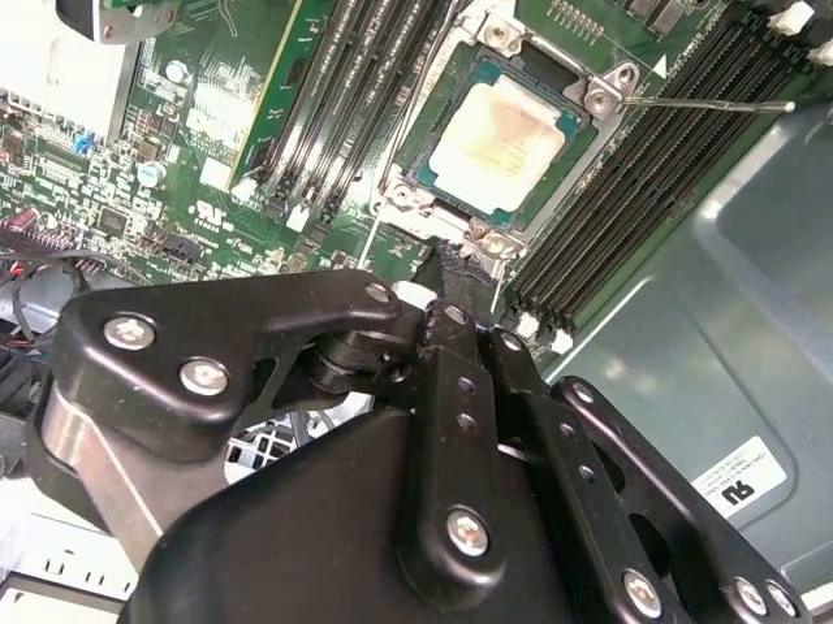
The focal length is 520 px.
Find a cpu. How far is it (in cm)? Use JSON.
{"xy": [506, 130], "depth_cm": 19.8}
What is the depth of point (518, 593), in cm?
6.5
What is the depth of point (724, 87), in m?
0.193
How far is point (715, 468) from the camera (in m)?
0.166
